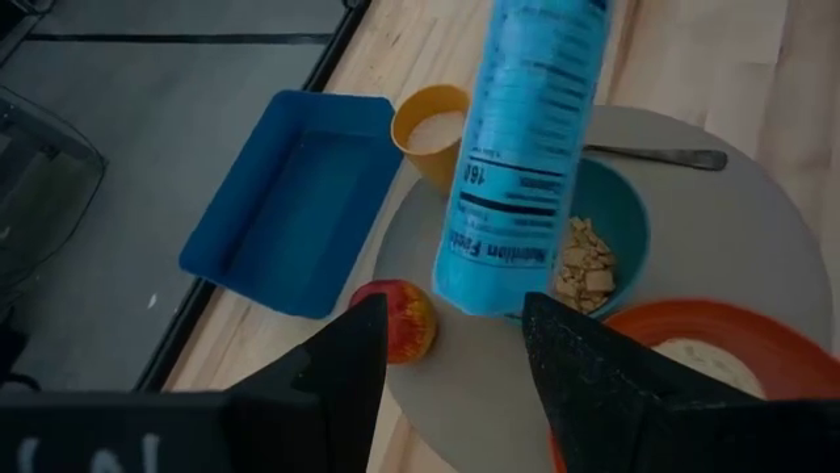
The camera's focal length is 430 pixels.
Operator: Let me know the depth of the apple. Tell me briefly.
Robot: Approximately 33.5 centimeters.
Operator: What left/right and up/down correction puts the apple dead ahead of the jaws? Reply in plain English.
Robot: 2.9 centimeters left and 11.8 centimeters down in the gripper's own frame.
